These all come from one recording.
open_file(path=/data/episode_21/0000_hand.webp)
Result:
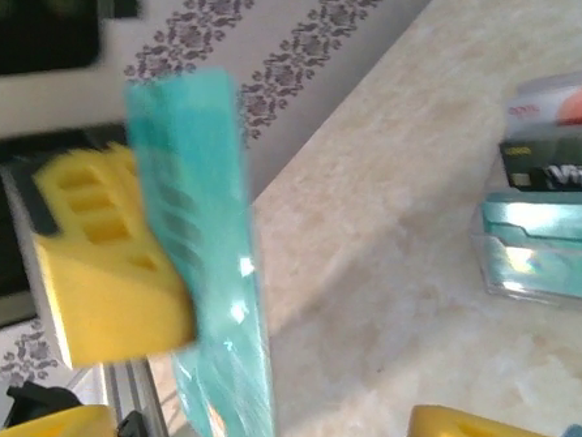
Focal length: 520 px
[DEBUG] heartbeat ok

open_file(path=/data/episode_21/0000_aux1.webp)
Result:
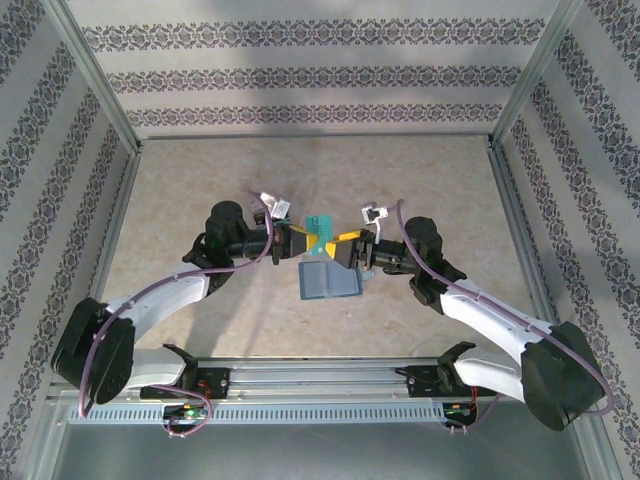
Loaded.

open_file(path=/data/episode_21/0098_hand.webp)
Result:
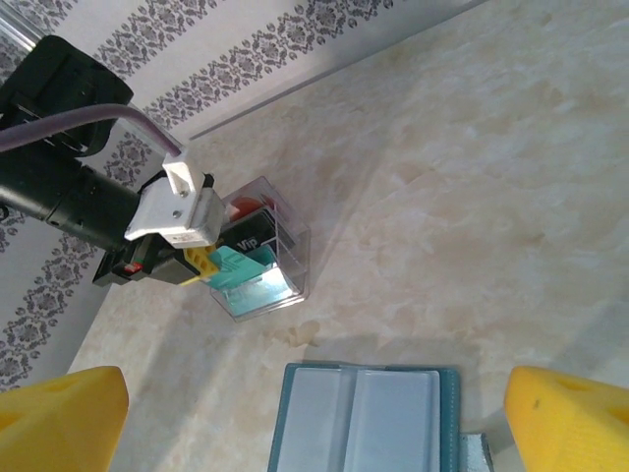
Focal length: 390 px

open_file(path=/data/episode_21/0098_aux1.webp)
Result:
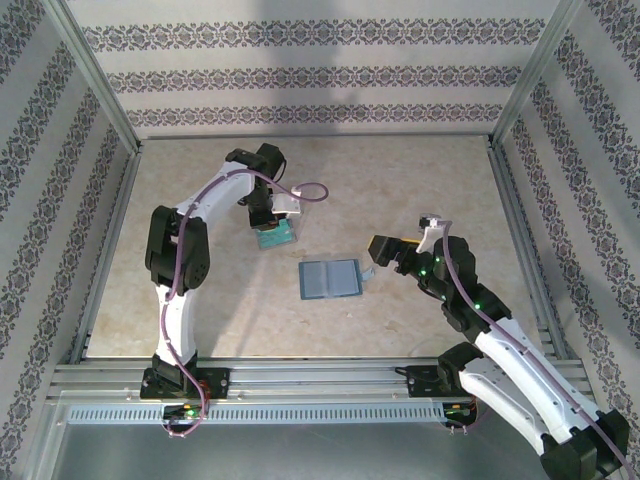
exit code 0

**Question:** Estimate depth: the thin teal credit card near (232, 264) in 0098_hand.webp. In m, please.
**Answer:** approx. 0.403 m

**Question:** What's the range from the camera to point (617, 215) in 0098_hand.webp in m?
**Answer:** approx. 0.261 m

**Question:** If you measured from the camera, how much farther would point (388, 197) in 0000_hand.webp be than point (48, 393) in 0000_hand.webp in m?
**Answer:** approx. 0.086 m

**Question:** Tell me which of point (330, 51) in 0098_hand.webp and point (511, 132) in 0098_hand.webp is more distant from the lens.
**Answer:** point (330, 51) in 0098_hand.webp

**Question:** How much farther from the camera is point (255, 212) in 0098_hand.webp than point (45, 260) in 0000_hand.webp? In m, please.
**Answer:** 0.306 m

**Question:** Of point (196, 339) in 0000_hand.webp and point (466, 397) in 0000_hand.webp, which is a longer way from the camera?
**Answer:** point (466, 397) in 0000_hand.webp

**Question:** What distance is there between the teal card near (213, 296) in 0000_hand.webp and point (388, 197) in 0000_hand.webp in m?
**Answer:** approx. 0.428 m

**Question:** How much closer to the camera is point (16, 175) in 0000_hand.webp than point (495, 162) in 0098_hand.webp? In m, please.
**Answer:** 0.214 m

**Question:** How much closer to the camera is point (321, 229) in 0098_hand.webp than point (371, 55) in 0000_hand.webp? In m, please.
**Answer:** 0.357 m

